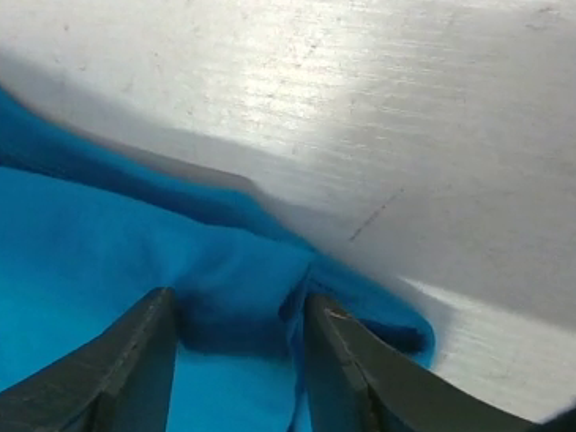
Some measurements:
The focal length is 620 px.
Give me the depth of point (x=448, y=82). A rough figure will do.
5 inches.
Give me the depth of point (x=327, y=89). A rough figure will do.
6 inches.
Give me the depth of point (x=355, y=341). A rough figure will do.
4 inches.
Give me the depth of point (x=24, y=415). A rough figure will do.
3 inches.
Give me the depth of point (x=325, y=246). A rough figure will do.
6 inches.
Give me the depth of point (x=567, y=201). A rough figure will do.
5 inches.
